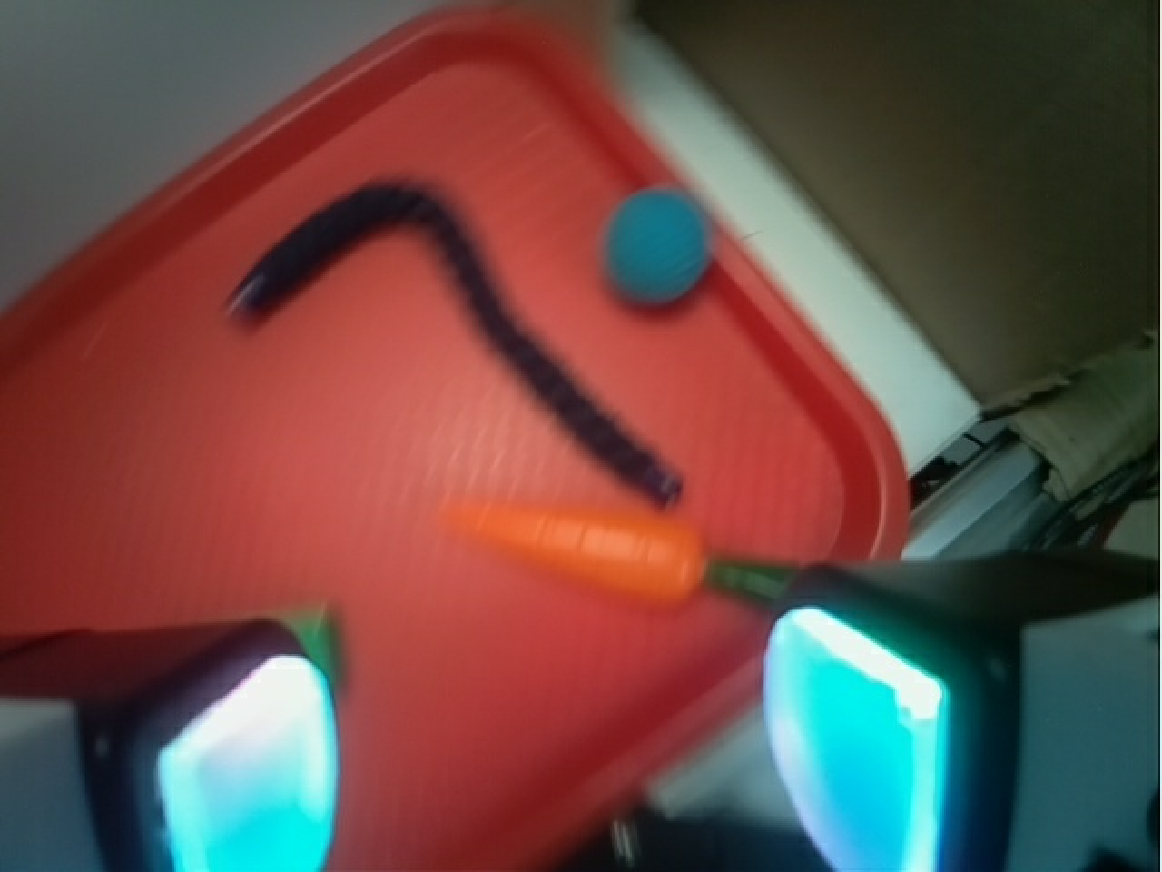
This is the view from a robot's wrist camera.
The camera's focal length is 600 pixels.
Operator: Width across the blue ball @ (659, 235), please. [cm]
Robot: About 3.8 cm
